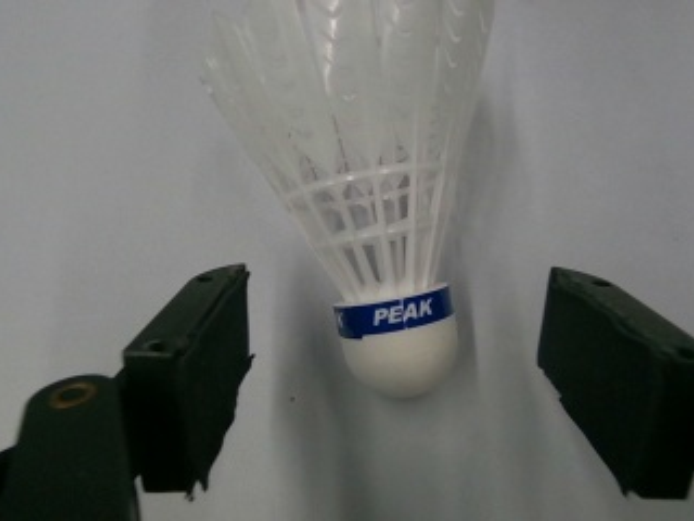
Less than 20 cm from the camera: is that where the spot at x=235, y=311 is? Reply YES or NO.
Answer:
YES.
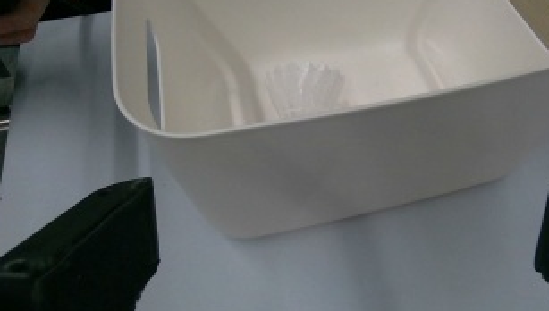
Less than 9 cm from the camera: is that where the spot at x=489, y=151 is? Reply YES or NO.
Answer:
NO.
